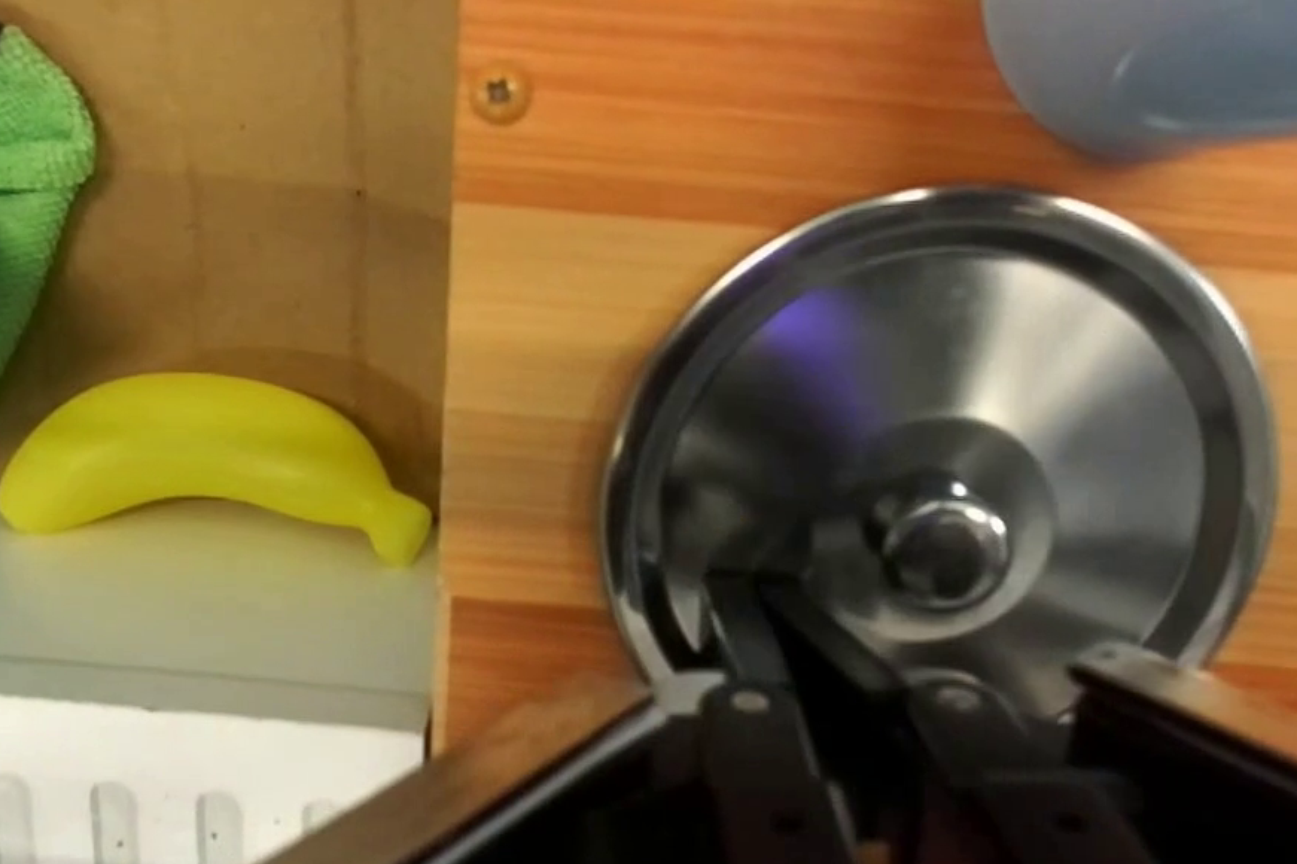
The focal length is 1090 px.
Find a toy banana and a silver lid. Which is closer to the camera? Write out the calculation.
Toy banana: pixel (192, 447), depth ~ 25.3 cm
Silver lid: pixel (1087, 404), depth ~ 15.8 cm
Comparison: 15.8 < 25.3
Closer: silver lid
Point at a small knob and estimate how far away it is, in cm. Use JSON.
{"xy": [949, 551], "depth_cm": 16.5}
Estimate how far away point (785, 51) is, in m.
0.15
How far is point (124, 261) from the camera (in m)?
0.26
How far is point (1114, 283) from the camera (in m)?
0.15
